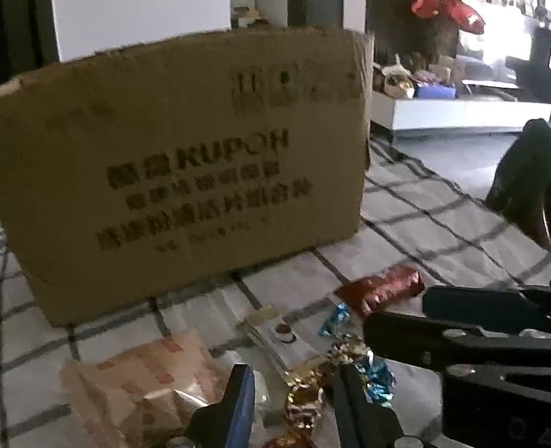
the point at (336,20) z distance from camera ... 2562 millimeters.
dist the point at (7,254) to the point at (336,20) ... 2858 millimeters.
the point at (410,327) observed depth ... 122 millimeters.
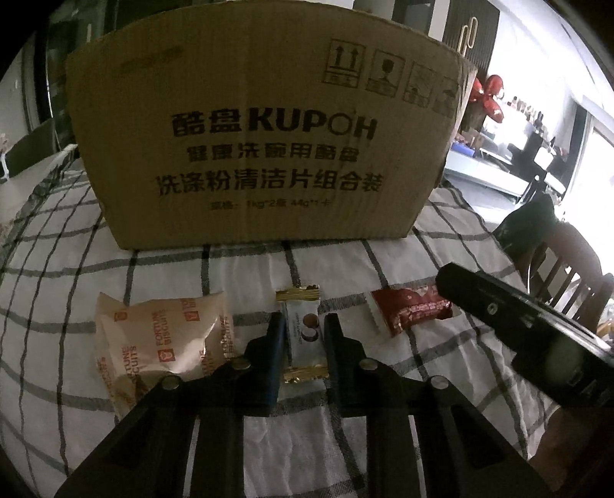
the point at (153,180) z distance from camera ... 105 millimeters.
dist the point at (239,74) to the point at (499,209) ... 2981 millimeters.
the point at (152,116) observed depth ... 79 millimeters.
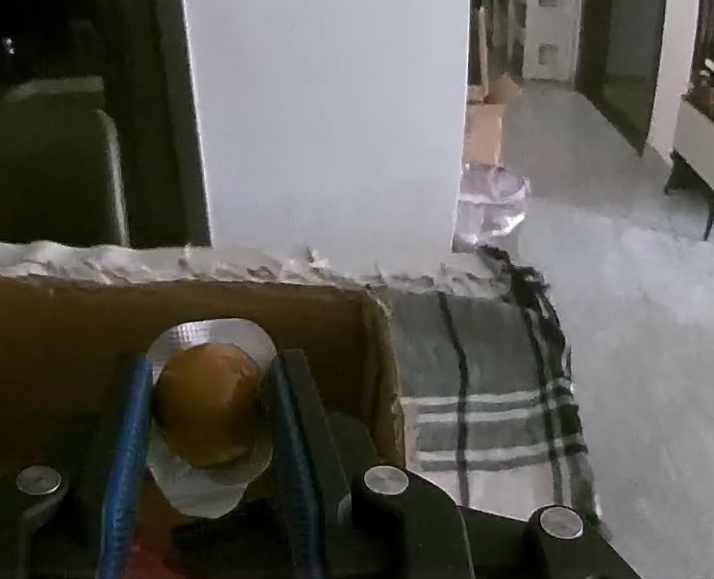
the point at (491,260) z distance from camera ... 512 millimeters.
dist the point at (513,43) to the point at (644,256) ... 1878 millimeters.
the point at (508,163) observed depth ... 2325 millimeters.
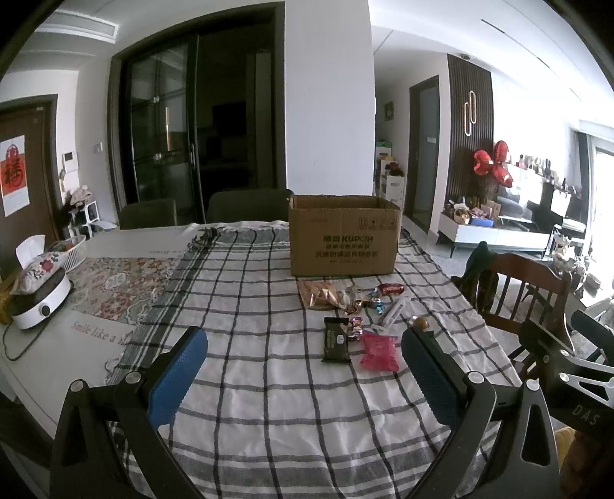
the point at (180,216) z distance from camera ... 1765 millimeters.
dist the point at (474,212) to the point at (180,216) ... 2874 millimeters.
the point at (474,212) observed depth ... 2003 millimeters.
